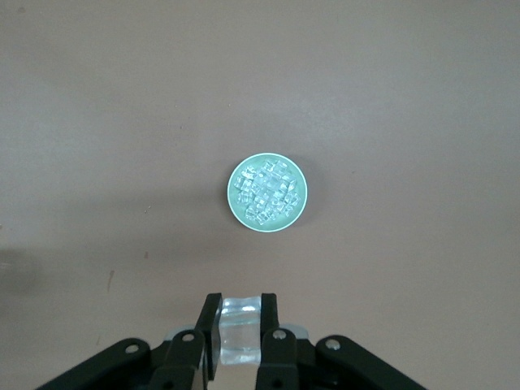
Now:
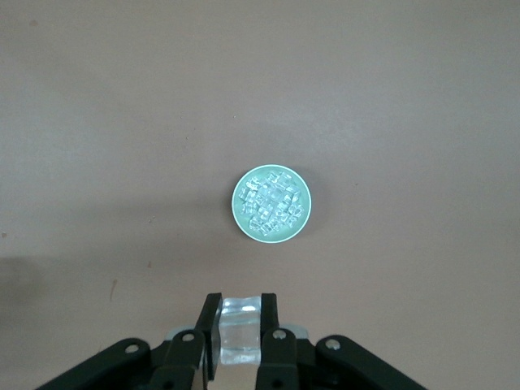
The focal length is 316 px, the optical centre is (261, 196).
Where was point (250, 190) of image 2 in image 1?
[246, 179]
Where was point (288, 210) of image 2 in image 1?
[284, 199]
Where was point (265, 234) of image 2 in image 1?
[261, 223]
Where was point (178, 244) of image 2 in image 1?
[174, 235]
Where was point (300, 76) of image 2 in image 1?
[295, 63]
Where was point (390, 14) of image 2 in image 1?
out of view
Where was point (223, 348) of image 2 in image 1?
on the gripper
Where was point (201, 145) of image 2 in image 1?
[195, 134]
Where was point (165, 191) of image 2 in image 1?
[160, 181]
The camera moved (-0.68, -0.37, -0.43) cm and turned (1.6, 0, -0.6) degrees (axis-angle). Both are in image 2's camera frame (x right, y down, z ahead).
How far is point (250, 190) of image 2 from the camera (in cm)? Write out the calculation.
Same point in image 1: (246, 179)
Lens distortion: small
With the camera's turn undone = (246, 179) rotated by (-1.6, 0, 0.6) degrees = (246, 188)
Disparity in x = 246 - 250 = -4 px, too small to triangulate
Depth ≈ 55.4 cm
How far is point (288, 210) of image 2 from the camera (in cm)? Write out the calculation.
Same point in image 1: (284, 199)
Lens distortion: small
With the camera's turn undone = (284, 199) rotated by (-1.6, 0, 0.6) degrees = (284, 208)
Disparity in x = 284 - 288 = -4 px, too small to triangulate
Depth ≈ 56.0 cm
